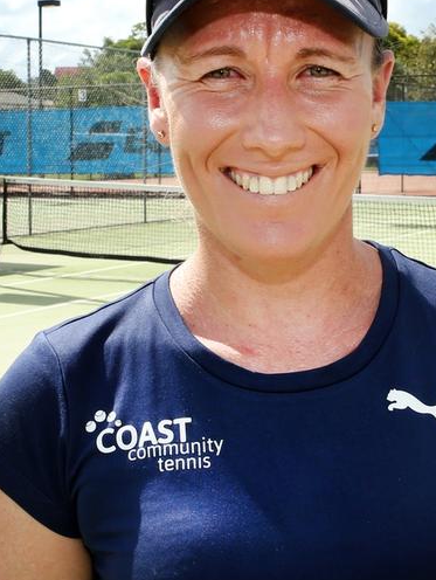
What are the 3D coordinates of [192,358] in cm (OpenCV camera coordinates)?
(-4, 11, 174)

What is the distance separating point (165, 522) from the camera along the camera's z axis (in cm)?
164

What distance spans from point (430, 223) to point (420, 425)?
70.7 ft

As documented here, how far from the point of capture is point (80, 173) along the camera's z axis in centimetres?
2261

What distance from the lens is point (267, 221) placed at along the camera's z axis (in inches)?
69.2

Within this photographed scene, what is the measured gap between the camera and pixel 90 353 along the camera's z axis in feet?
5.79

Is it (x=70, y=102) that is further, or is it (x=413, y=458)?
(x=70, y=102)

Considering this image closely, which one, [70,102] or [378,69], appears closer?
[378,69]

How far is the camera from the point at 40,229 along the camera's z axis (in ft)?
72.5

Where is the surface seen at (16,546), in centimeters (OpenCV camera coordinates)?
(-31, 40, 169)

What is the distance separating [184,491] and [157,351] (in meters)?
0.23

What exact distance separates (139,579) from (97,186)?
43.2 ft

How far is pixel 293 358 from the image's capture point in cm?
179

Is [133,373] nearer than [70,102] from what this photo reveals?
Yes

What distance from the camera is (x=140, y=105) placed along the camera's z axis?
76.5 feet

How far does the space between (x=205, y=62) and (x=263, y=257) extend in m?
0.33

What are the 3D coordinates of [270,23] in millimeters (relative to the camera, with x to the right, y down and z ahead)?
(84, -425, 1722)

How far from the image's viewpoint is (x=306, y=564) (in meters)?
1.60

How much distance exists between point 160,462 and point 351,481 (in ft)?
0.95

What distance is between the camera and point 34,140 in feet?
69.5

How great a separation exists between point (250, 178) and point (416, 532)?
605 millimetres
